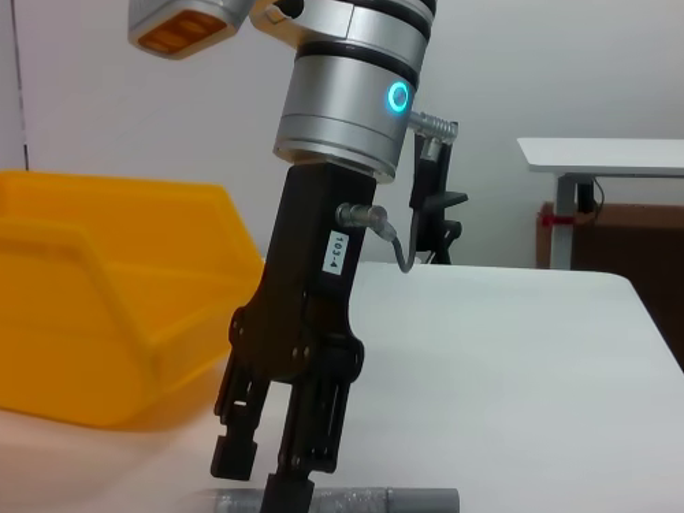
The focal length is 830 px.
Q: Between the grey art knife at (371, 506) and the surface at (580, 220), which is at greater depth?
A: The surface at (580, 220)
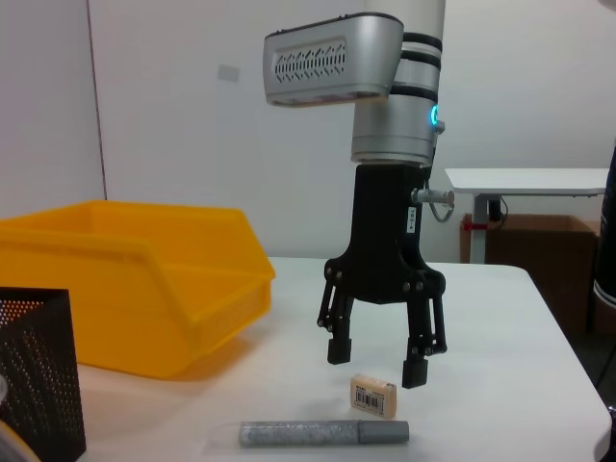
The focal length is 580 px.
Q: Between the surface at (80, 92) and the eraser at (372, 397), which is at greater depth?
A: The surface at (80, 92)
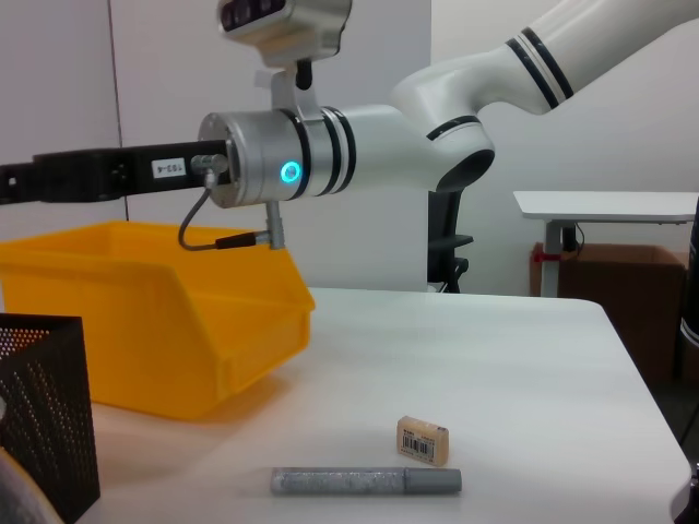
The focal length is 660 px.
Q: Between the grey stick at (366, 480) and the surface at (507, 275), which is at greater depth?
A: The surface at (507, 275)
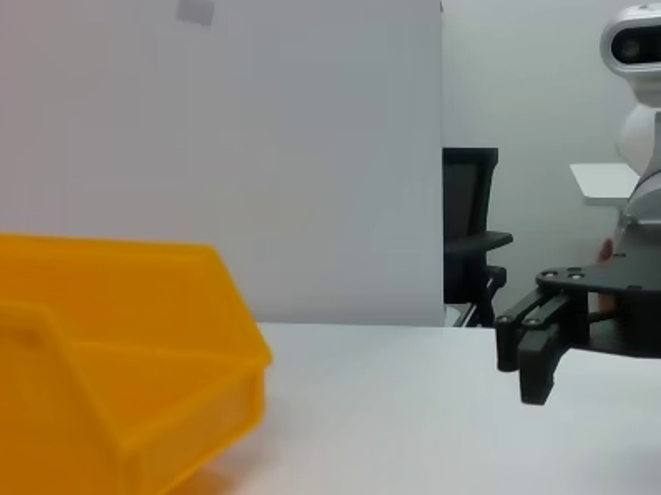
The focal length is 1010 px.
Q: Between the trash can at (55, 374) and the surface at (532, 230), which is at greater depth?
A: The surface at (532, 230)
